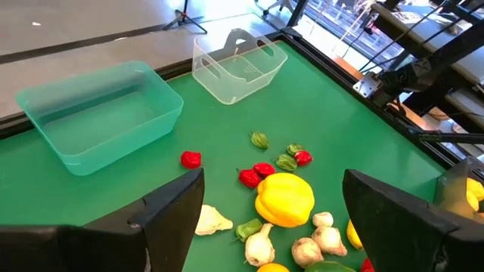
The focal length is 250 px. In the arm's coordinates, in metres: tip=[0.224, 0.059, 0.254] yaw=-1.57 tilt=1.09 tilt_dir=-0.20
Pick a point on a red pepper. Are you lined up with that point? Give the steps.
Red pepper: at (190, 158)
Going straight down, the gripper lands: below the picture
Offset right in the picture ≈ -0.012 m
Offset up in the picture ≈ 0.171 m
Picture right, in the arm's axes = (cos(yaw), sin(yaw)) = (cos(-1.57), sin(-1.57)) = (0.001, -1.000)
Picture up, in the arm's axes = (-sin(yaw), cos(yaw)) = (1.000, 0.001)
Move = offset right · picture right + offset up · picture up = -0.012 · (0.001, -1.000) + 0.171 · (1.000, 0.001) = (0.171, 0.012) m
Target = tip + move = (0.224, 0.059) + (0.171, 0.012) = (0.395, 0.071) m
Length of the move = √(0.171² + 0.012²) = 0.171 m
Lined up (within 0.02 m)? 0.171 ≥ 0.02, so no
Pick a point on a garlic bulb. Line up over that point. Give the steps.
Garlic bulb: at (212, 222)
Going straight down, the gripper lands: below the picture
Offset right in the picture ≈ 0.032 m
Offset up in the picture ≈ 0.074 m
Picture right, in the arm's axes = (cos(yaw), sin(yaw)) = (cos(-1.57), sin(-1.57)) = (0.001, -1.000)
Picture up, in the arm's axes = (-sin(yaw), cos(yaw)) = (1.000, 0.001)
Move = offset right · picture right + offset up · picture up = 0.032 · (0.001, -1.000) + 0.074 · (1.000, 0.001) = (0.074, -0.032) m
Target = tip + move = (0.224, 0.059) + (0.074, -0.032) = (0.298, 0.027) m
Length of the move = √(0.074² + (-0.032)²) = 0.081 m
Lined up before the move (within 0.02 m)? 0.081 ≥ 0.02, so no
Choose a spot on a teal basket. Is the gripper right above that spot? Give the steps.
Teal basket: at (101, 112)
Going straight down, the gripper lands: below the picture
Offset right in the picture ≈ -0.167 m
Offset up in the picture ≈ 0.237 m
Picture right, in the arm's axes = (cos(yaw), sin(yaw)) = (cos(-1.57), sin(-1.57)) = (0.001, -1.000)
Picture up, in the arm's axes = (-sin(yaw), cos(yaw)) = (1.000, 0.001)
Move = offset right · picture right + offset up · picture up = -0.167 · (0.001, -1.000) + 0.237 · (1.000, 0.001) = (0.237, 0.167) m
Target = tip + move = (0.224, 0.059) + (0.237, 0.167) = (0.461, 0.226) m
Length of the move = √(0.237² + 0.167²) = 0.290 m
Lined up (within 0.02 m)? 0.290 ≥ 0.02, so no
